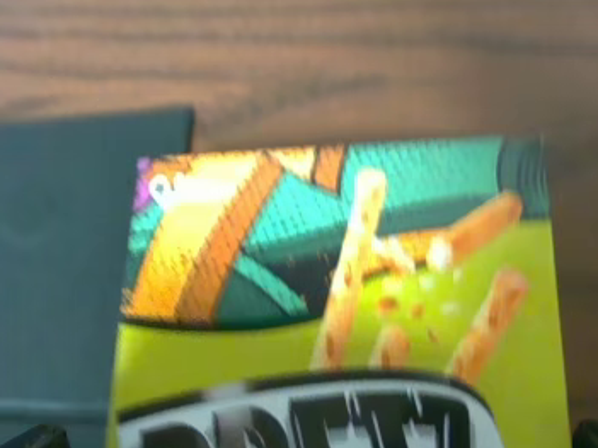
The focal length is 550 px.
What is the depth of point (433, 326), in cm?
9.2
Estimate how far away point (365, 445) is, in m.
0.088
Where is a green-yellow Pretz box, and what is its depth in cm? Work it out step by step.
Position in the image: (341, 430)
Opposite edges: (117, 356), (562, 354)
Size in pixels = √((562 − 117)² + (356 − 354)²) = 445 px
Real size ≈ 7.6 cm
Distance from the camera = focal length × real size / size in pixels = 550 × 7.6 / 445 = 9.4 cm
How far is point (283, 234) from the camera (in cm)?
10.1
